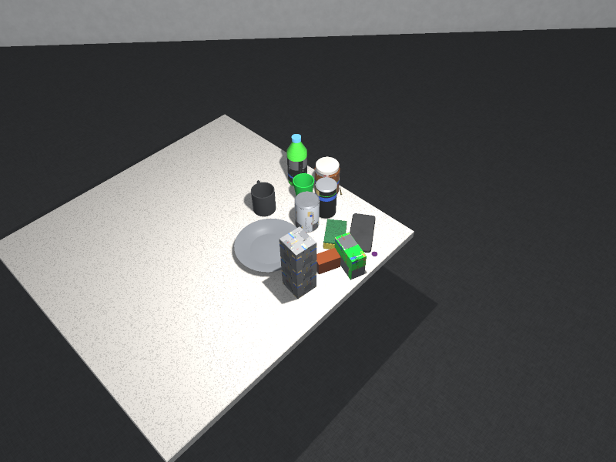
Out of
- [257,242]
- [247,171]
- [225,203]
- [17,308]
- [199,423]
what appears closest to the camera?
[199,423]

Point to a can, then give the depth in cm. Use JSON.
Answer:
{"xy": [307, 211], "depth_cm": 144.3}

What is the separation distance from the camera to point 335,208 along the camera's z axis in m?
1.542

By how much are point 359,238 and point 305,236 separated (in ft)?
0.942

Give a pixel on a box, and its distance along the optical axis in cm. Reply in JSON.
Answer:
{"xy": [350, 256], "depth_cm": 134.6}

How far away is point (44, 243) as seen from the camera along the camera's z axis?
149.5 centimetres

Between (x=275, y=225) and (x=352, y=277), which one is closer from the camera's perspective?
(x=352, y=277)

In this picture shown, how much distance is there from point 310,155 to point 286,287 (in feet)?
5.400

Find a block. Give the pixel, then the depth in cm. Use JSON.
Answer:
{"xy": [327, 261], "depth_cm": 138.3}

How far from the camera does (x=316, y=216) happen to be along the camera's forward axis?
1477 millimetres

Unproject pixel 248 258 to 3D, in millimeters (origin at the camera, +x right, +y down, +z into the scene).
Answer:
(-174, 80, 1439)

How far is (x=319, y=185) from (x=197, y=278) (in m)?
0.447

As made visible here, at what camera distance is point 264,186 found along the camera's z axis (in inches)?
61.49

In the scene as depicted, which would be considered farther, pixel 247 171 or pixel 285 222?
pixel 247 171

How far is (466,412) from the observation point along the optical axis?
1.884 metres

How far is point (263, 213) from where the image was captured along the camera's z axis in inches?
61.12

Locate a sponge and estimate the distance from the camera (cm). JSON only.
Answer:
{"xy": [333, 232], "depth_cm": 147.3}

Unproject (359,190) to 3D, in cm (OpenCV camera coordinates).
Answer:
(28.1, -22.2, 270.4)

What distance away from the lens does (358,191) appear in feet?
8.857

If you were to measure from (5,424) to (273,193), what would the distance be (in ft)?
4.541

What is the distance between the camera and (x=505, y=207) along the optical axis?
8.561 ft
